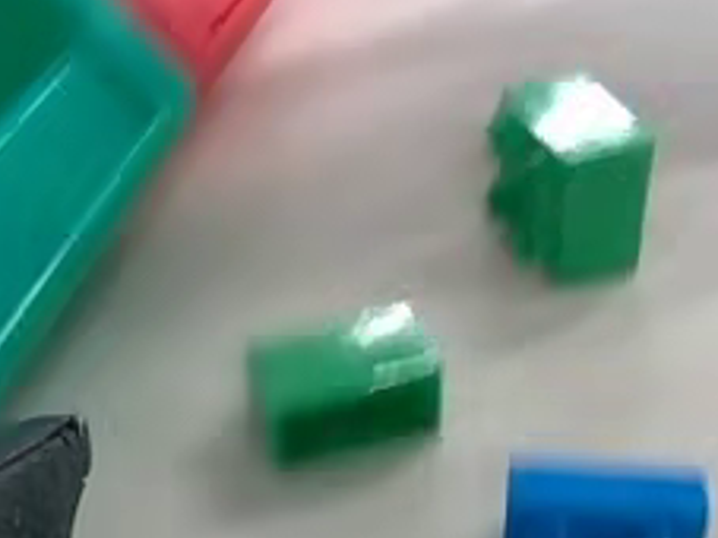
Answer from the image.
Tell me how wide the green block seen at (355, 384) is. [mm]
23

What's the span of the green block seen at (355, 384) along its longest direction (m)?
0.034

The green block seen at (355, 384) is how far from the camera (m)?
0.227

